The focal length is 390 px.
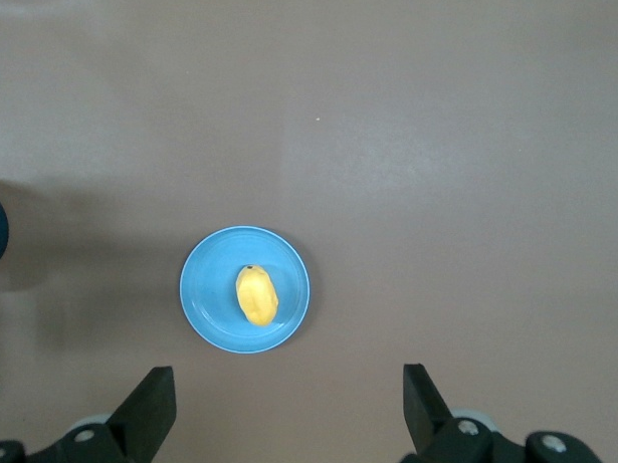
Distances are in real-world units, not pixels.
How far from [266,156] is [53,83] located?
340 millimetres

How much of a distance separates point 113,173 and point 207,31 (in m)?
0.258

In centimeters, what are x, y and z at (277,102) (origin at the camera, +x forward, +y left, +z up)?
(58.4, 4.7, 19.3)

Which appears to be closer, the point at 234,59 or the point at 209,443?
the point at 234,59

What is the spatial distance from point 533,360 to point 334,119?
0.494 metres

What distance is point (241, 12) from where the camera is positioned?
1.882 ft

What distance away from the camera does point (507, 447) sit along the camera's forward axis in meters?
0.102

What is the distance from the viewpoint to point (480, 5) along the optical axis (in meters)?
0.566

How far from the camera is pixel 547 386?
0.614m

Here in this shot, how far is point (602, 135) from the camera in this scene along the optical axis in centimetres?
57.8

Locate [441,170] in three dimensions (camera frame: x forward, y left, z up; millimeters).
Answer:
(588, -202, 93)

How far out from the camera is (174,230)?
604mm

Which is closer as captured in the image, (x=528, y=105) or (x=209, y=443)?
(x=528, y=105)

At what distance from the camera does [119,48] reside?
0.582 meters

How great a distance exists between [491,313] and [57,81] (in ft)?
2.485

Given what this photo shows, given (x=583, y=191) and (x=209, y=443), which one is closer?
(x=583, y=191)

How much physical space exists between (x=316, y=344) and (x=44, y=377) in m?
0.441

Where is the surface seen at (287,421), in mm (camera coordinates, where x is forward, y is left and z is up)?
(627, 34, -307)

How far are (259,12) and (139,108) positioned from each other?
0.231m

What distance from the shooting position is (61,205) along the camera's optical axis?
604 millimetres

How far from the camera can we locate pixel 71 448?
0.324 ft
